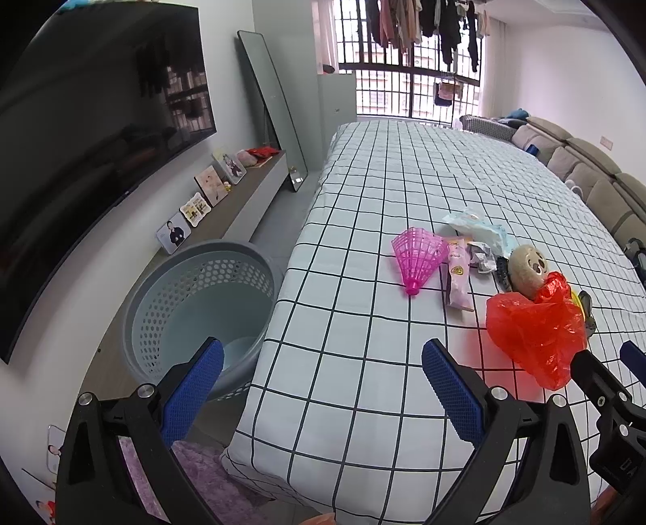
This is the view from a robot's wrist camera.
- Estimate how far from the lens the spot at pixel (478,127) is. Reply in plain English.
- The spot at pixel (478,127) lies at roughly 2.094m from the camera.
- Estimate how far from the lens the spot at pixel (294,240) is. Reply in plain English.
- The spot at pixel (294,240) lies at roughly 1.513m from the camera.
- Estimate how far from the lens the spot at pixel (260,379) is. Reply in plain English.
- The spot at pixel (260,379) lies at roughly 0.196m from the camera.
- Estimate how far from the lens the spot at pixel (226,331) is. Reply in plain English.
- The spot at pixel (226,331) lies at roughly 0.490m from the camera.
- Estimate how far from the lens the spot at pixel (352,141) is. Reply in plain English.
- The spot at pixel (352,141) lies at roughly 0.666m from the camera.
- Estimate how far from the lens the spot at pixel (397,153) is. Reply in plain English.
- The spot at pixel (397,153) lies at roughly 0.575m from the camera.
